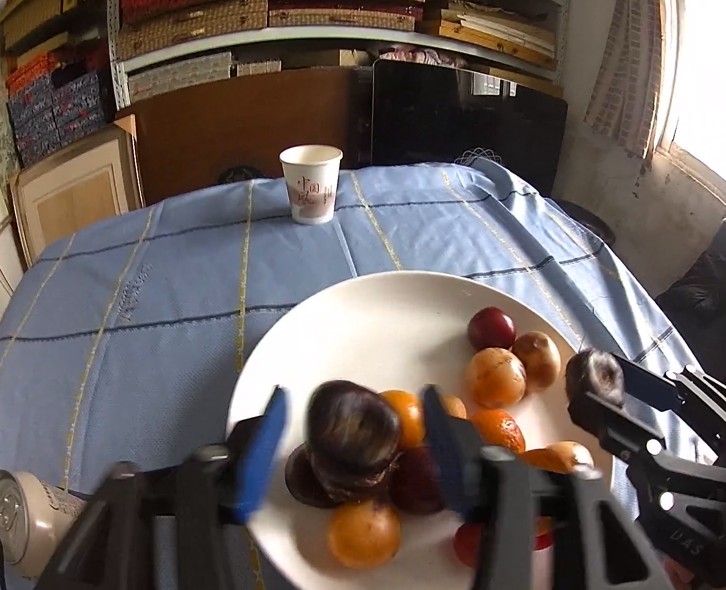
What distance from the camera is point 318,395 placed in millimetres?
153

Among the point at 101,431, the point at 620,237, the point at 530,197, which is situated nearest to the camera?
the point at 101,431

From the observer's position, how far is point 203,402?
0.200 metres

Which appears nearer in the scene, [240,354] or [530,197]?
[240,354]

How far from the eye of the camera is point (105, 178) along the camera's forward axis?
2.602 ft

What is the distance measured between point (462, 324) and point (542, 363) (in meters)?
0.078

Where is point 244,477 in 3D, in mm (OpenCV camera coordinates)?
(-30, 47, 68)

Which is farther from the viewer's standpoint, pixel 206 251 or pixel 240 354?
pixel 206 251

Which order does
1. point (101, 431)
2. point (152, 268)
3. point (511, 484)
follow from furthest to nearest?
point (152, 268), point (101, 431), point (511, 484)

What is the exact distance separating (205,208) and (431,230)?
310mm

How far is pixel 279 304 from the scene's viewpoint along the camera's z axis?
0.276 metres

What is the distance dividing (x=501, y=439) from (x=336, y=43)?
1.304 metres

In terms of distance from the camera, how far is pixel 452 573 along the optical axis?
0.390ft

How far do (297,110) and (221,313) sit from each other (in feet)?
3.235

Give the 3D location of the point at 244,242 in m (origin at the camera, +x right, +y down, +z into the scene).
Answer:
(-0.136, -0.062, 0.347)

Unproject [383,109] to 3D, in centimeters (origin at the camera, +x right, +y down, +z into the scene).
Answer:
(7.4, -65.4, 98.2)

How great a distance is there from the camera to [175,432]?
17.9 cm

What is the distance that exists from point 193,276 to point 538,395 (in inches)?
13.46

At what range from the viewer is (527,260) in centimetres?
35.5

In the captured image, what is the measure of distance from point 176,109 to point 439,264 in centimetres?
107.7

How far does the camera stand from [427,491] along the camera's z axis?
13.4cm

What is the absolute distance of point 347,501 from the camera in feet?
0.429

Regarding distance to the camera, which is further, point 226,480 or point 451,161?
point 451,161
